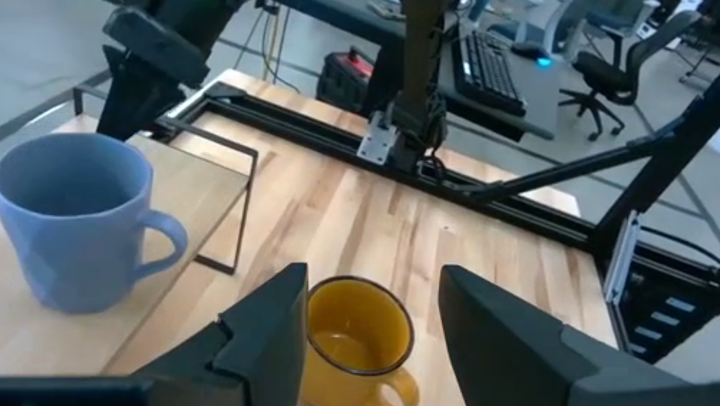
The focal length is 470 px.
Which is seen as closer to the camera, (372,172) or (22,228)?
(22,228)

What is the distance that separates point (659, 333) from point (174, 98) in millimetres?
1058

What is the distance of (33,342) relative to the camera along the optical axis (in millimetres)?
290

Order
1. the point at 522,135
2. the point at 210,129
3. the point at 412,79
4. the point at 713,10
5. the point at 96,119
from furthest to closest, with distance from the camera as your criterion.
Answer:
1. the point at 713,10
2. the point at 522,135
3. the point at 210,129
4. the point at 412,79
5. the point at 96,119

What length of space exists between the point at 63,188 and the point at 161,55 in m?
0.11

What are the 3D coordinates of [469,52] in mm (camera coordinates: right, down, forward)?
(334, -462, 1440)

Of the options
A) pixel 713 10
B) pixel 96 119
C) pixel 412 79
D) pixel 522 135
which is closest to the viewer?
pixel 96 119

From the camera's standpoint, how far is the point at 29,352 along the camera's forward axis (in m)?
0.28

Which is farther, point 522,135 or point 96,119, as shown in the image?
point 522,135

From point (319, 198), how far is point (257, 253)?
7.42 inches

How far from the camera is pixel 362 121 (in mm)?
1057

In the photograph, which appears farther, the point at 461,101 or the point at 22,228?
the point at 461,101

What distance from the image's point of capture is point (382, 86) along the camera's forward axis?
127.7cm

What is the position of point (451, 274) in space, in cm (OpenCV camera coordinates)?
(1.9, 1.5, 9.9)

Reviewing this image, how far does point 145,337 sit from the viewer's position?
487mm

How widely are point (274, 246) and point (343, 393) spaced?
28.1cm

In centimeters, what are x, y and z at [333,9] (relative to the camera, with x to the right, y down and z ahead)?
(-7.5, -53.7, 128.2)

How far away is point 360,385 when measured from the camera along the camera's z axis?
434mm

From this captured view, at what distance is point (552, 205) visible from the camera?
1013 millimetres

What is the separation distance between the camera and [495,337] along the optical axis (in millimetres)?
78

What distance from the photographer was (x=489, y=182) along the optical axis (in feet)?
3.02

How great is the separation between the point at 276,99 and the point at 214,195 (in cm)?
59.8
